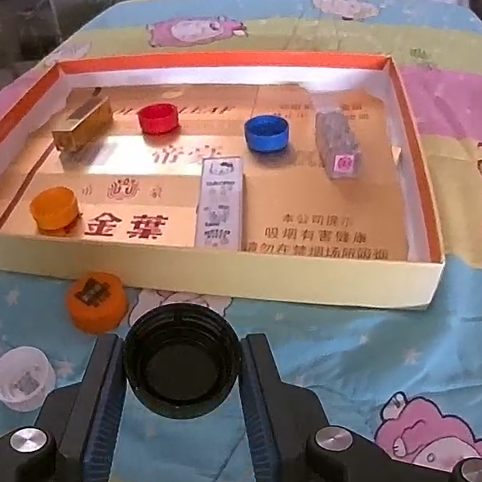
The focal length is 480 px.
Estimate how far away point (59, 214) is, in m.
0.288
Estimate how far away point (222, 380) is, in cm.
12.1
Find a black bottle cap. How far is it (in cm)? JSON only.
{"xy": [183, 356], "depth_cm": 12.3}
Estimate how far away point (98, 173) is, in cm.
32.6
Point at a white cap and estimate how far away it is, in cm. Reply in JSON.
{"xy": [23, 377], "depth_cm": 20.4}
